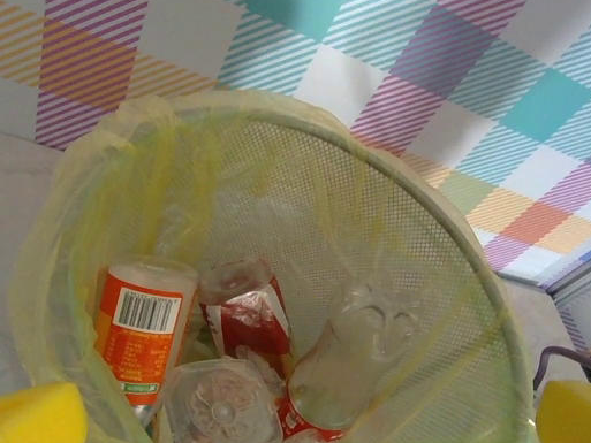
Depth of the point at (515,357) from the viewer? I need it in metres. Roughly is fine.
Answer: 0.26
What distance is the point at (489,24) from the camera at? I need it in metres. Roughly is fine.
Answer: 0.49
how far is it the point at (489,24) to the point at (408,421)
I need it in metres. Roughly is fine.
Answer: 0.42
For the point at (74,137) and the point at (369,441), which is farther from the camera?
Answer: point at (74,137)
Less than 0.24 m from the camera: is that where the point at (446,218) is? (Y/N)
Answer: N
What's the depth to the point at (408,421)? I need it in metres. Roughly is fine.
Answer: 0.31
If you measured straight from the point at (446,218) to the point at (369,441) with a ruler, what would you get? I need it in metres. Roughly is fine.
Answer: 0.18
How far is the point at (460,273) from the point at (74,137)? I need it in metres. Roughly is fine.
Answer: 0.48
